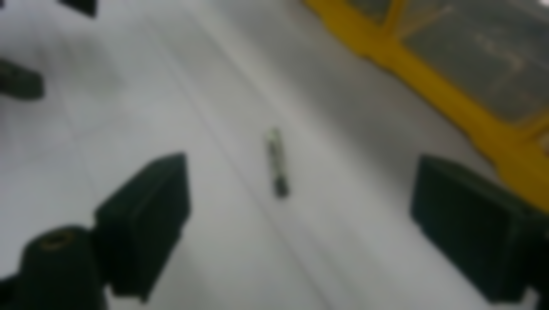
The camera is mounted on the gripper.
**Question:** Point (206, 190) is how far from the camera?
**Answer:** 195 millimeters

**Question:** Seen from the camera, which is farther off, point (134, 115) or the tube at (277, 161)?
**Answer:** point (134, 115)

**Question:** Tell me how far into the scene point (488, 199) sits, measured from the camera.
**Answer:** 69 millimeters

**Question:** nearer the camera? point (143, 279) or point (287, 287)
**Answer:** point (143, 279)

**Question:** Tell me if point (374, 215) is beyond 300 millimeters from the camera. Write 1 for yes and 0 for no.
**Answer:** 0

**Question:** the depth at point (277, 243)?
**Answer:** 176 millimeters

